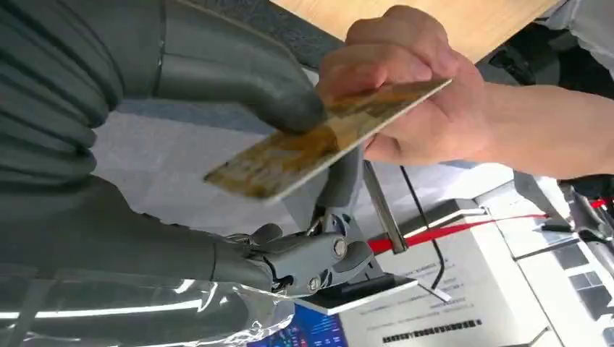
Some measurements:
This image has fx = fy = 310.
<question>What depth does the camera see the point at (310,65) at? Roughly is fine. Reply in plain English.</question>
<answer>The point at (310,65) appears at a camera distance of 57 inches.</answer>
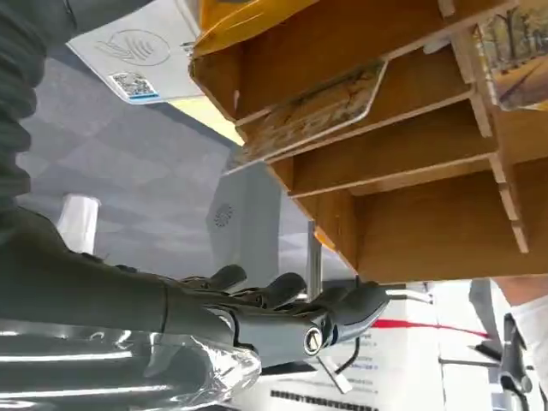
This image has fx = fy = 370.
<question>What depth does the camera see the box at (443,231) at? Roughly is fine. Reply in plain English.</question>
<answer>The box at (443,231) appears at a camera distance of 9 inches.</answer>
